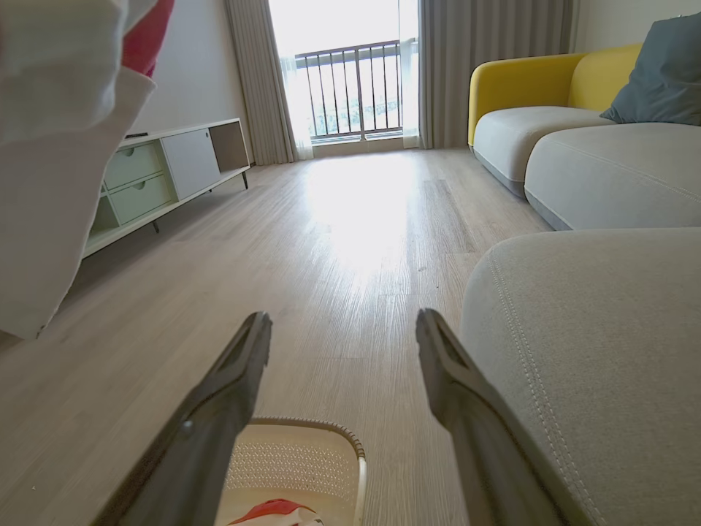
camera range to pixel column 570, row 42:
9 ft
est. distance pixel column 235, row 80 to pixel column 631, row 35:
9 ft
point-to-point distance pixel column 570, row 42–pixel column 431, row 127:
4 ft
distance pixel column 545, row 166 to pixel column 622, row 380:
4 ft
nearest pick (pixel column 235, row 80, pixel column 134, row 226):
Pixel column 134, row 226
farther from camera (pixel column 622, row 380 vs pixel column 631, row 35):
Pixel column 631, row 35
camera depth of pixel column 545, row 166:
4 ft
